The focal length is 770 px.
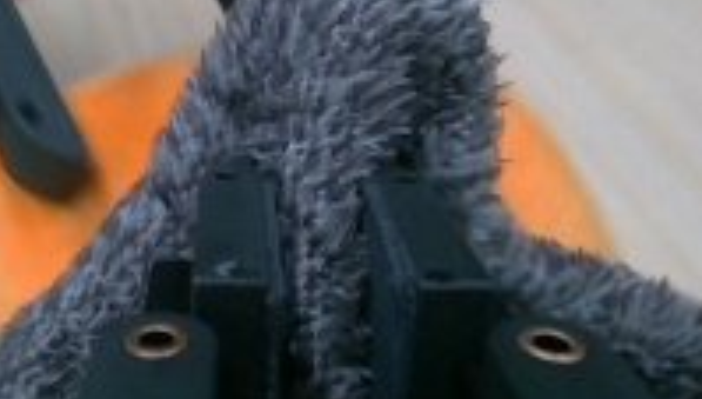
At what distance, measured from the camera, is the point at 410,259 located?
2.92 inches

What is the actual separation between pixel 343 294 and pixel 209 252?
0.062ft

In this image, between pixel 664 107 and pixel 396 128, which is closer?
pixel 396 128

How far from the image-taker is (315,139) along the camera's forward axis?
8.6 centimetres

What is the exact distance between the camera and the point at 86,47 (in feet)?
0.98

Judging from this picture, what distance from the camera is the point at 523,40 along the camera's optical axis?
13.64 inches

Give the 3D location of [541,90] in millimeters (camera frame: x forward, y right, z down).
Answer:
(324, 75, -45)

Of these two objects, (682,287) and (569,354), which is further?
(682,287)

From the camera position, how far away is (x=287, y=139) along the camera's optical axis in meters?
0.09

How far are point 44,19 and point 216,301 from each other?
0.28m

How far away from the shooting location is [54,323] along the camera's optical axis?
9.1 centimetres

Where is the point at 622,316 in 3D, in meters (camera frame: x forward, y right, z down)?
(0.093, 0.030, 0.013)

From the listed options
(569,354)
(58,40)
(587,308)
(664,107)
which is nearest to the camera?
(569,354)

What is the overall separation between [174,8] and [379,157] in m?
0.26

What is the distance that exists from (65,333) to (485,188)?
5.5 centimetres

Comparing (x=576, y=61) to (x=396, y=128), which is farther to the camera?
(x=576, y=61)

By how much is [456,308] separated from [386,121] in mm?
25

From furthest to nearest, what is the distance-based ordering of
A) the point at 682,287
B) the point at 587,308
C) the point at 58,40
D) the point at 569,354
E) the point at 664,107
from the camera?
the point at 664,107 → the point at 58,40 → the point at 682,287 → the point at 587,308 → the point at 569,354

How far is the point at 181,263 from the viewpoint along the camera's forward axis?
86 mm

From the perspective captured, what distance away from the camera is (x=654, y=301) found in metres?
0.09

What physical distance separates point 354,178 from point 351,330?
0.055 ft

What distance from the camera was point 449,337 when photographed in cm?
7.2

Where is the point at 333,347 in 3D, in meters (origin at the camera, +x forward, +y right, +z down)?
(0.086, -0.002, 0.016)
